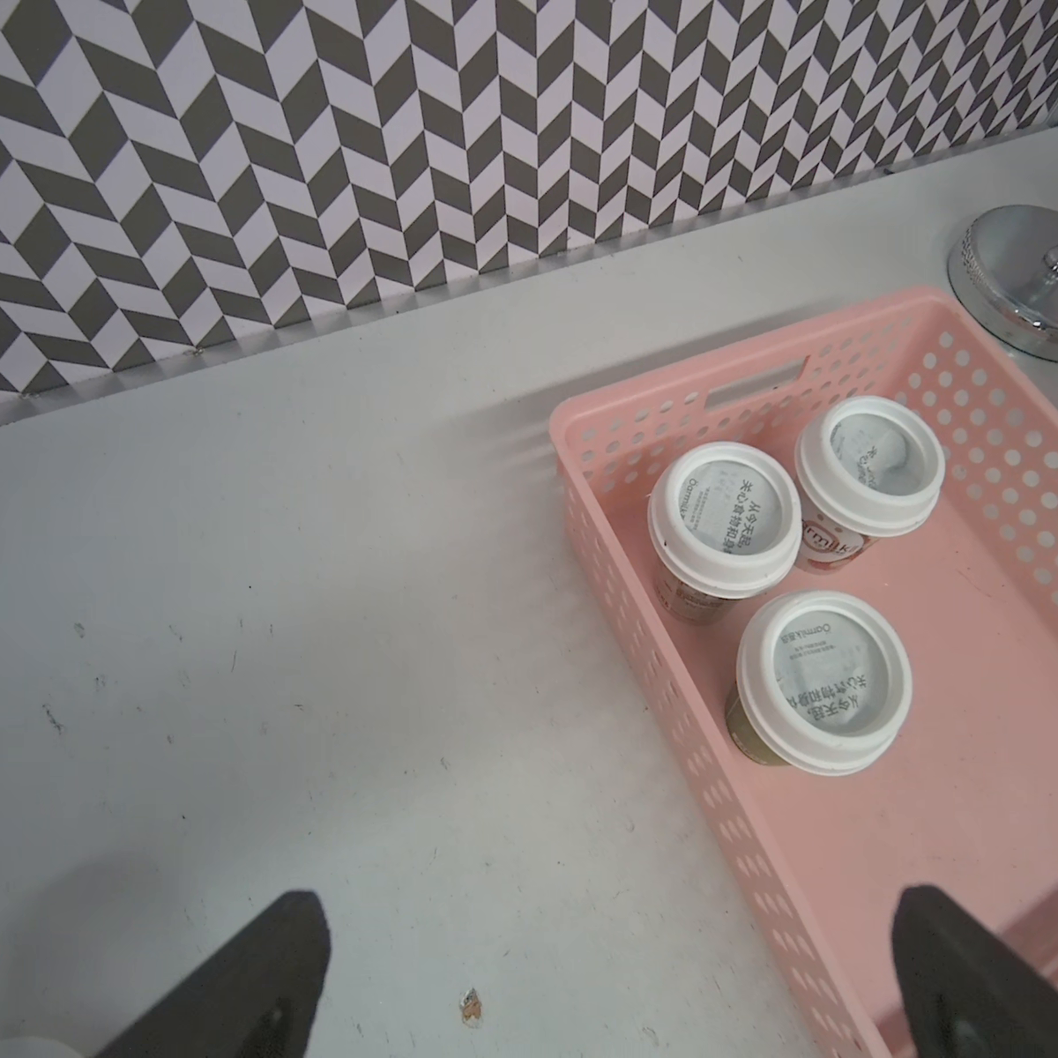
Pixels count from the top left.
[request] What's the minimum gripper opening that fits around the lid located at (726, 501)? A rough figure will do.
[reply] 68 millimetres
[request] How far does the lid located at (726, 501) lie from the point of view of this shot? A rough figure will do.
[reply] 286 millimetres
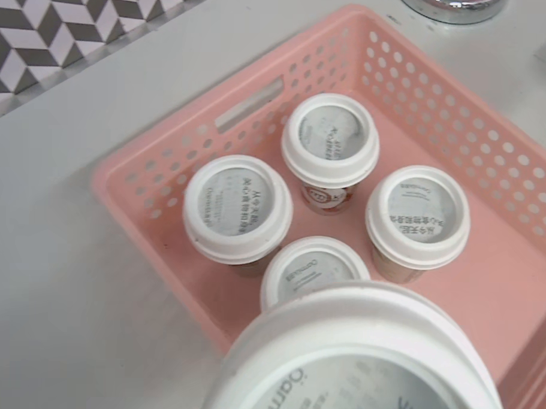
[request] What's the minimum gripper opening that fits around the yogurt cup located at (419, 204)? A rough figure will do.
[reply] 72 millimetres
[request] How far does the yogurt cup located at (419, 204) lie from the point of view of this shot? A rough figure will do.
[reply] 290 millimetres
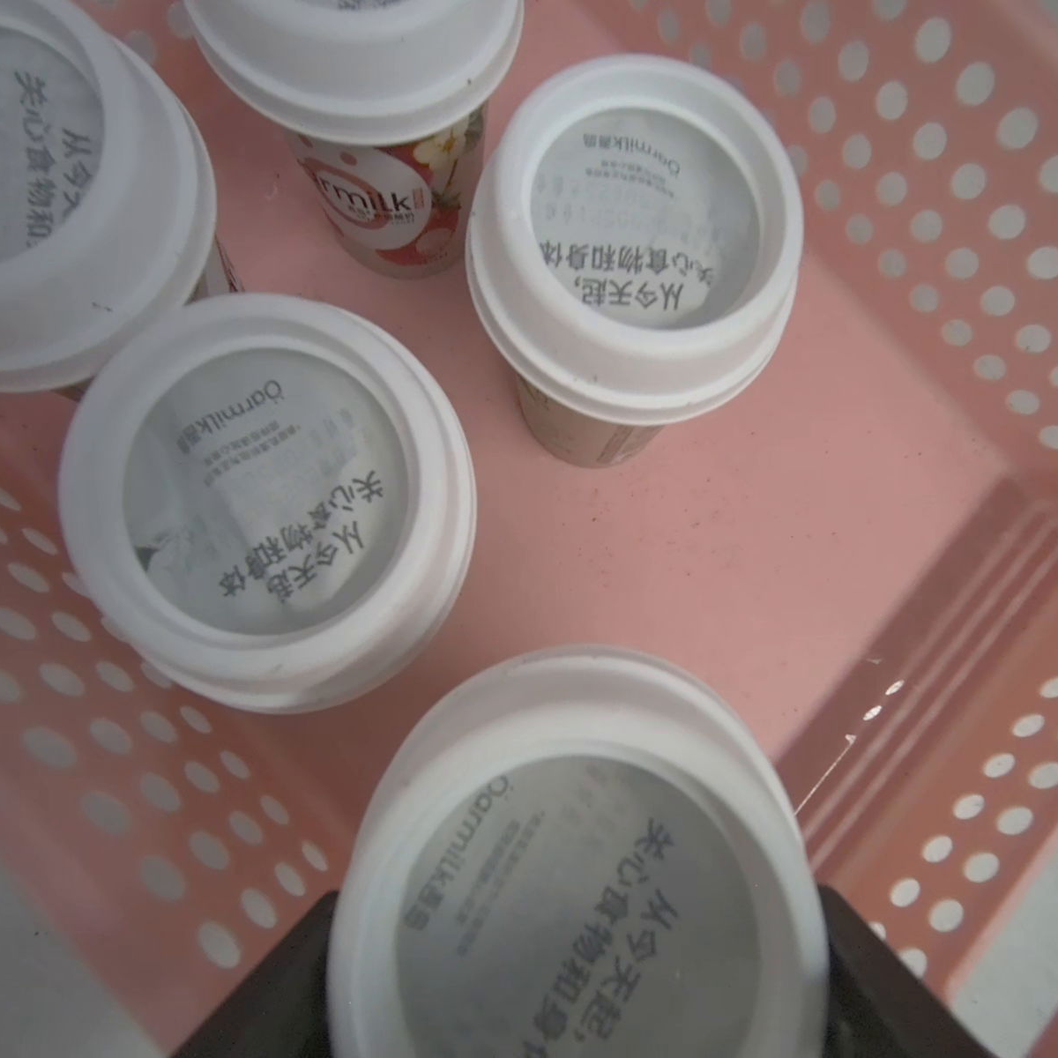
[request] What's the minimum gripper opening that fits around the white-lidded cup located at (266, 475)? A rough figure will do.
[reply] 72 millimetres
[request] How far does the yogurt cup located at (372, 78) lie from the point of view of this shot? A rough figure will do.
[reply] 126 millimetres
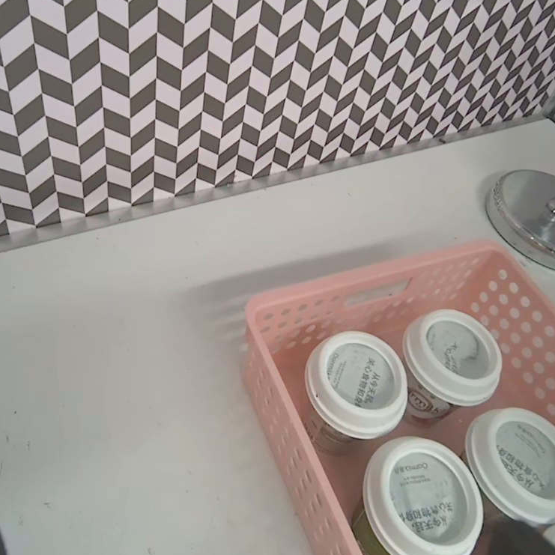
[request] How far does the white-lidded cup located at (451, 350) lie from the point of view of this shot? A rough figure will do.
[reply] 395 millimetres
